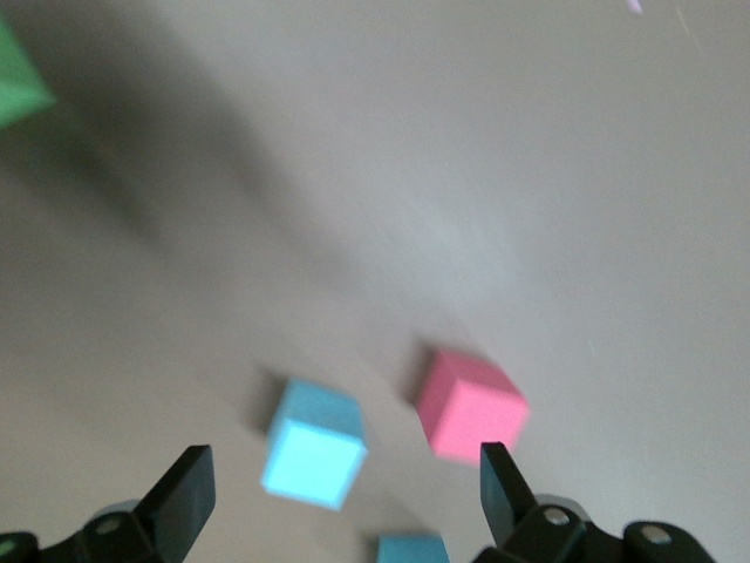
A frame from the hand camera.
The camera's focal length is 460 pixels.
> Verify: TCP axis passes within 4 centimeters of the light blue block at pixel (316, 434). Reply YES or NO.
NO
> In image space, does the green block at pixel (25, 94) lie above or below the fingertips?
In the frame, the green block at pixel (25, 94) is above the fingertips.
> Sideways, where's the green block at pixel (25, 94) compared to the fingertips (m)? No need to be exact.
That's 0.18 meters left.
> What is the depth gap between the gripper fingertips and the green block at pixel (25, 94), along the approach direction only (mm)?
The green block at pixel (25, 94) is 99 millimeters ahead.
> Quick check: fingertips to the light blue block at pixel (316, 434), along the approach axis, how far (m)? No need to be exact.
Roughly 0.15 meters ahead of the tips.
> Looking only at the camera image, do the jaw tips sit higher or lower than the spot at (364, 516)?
The jaw tips are higher in the camera image.
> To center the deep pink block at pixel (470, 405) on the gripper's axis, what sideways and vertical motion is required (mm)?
The in-plane displacement from the gripper axis to the deep pink block at pixel (470, 405) amounts to 81 millimeters right and 50 millimeters down.
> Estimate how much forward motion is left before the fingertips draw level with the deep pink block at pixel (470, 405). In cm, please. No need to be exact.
Close to 17 centimeters.
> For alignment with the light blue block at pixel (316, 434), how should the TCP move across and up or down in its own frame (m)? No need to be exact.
To line the gripper up with the light blue block at pixel (316, 434) in its own frame, it should move 0.03 meters left and 0.07 meters down.
